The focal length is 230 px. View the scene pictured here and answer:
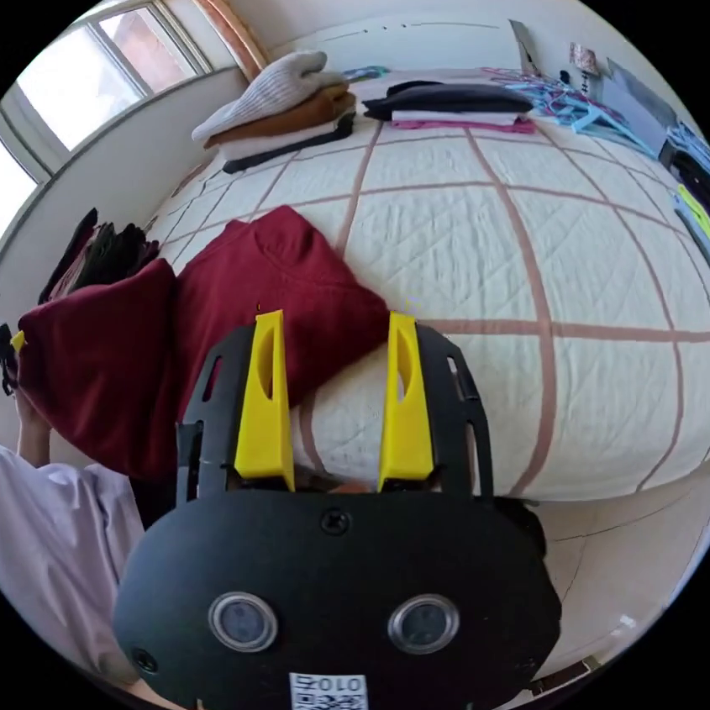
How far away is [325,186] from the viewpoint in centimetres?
28.4

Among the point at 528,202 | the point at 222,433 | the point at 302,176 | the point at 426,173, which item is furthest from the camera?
the point at 302,176

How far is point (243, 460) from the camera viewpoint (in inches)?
2.37

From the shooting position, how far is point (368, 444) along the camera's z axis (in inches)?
5.99

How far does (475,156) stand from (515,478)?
0.379 meters

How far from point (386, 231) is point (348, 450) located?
19.8cm

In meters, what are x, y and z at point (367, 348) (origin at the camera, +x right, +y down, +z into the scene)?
(0.009, -0.005, 0.169)

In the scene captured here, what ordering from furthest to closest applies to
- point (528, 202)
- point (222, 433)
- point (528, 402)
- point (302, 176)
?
point (302, 176)
point (528, 202)
point (528, 402)
point (222, 433)

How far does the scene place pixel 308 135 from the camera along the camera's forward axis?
356 millimetres

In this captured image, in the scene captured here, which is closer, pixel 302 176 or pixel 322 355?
pixel 322 355

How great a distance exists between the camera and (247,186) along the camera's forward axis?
1.259ft

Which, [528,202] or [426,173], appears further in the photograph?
[426,173]

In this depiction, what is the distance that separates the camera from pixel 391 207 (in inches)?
8.82

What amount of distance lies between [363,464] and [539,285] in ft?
0.631

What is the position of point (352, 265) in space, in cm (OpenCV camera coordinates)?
(-0.2, -8.2, 20.5)

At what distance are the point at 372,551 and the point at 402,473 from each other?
25mm

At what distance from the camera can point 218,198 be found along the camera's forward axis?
41.2cm

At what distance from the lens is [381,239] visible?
209mm

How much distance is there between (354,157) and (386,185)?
0.136 metres

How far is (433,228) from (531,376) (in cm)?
15.4

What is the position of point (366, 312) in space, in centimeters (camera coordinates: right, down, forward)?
(0.8, -2.9, 16.2)

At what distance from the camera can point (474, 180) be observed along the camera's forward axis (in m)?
0.213

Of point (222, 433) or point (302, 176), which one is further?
point (302, 176)
